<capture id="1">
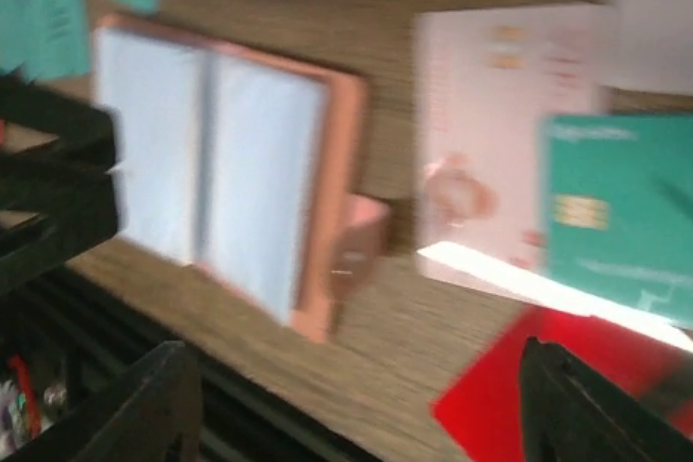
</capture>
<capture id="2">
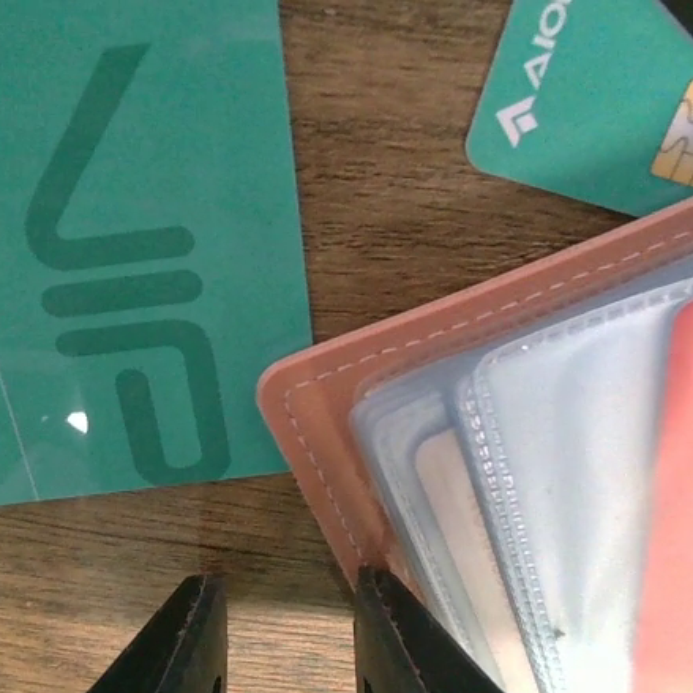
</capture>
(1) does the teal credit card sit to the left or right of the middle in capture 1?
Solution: right
